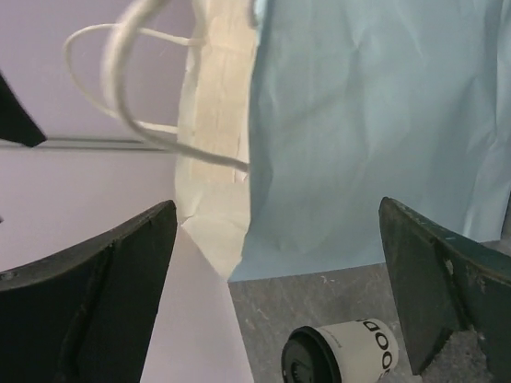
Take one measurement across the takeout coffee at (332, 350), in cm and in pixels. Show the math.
Actual span ≈ 13.7 cm
Endpoints: (283, 350), (398, 350)
Span in the image = 398 - 283 = 115 px
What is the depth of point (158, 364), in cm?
69.9
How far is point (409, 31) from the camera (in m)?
0.220
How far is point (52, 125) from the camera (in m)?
0.842
